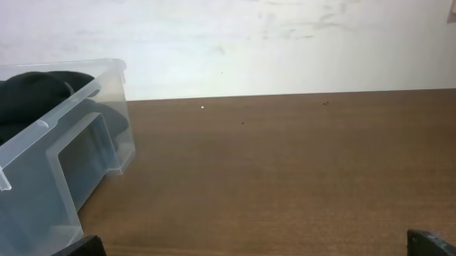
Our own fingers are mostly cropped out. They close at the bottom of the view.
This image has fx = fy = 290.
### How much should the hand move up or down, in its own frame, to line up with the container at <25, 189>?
Down 2.4 inches.

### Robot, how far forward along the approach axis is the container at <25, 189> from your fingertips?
About 5.1 inches.

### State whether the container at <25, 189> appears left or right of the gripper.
Left.

